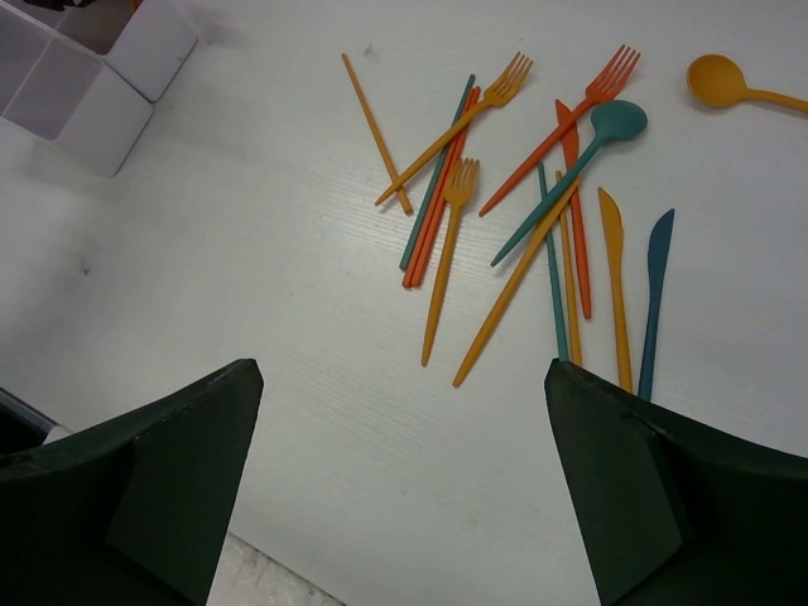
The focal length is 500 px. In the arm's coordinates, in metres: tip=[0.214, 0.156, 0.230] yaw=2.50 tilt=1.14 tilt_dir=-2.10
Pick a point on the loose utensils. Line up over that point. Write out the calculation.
Loose utensils: at (461, 183)
Spot straight below the gripper: (481, 412)
Gap right in the image ~ -0.006 m
Gap up in the image ~ 0.182 m
Image right, in the arm's axes = (cos(yaw), sin(yaw)) = (cos(2.50), sin(2.50)) = (-0.801, 0.598)
Image up, in the arm's axes = (-sin(yaw), cos(yaw)) = (-0.598, -0.801)
Move = gap right * image right + gap up * image up = -0.006 * (-0.801, 0.598) + 0.182 * (-0.598, -0.801) = (-0.104, -0.149) m
Target = tip + move = (0.214, 0.156) + (-0.104, -0.149) = (0.110, 0.007) m
Length of the move = sqrt((-0.104)**2 + (-0.149)**2) = 0.182 m
Already lined up (within 0.02 m)? 0.182 >= 0.02, so no
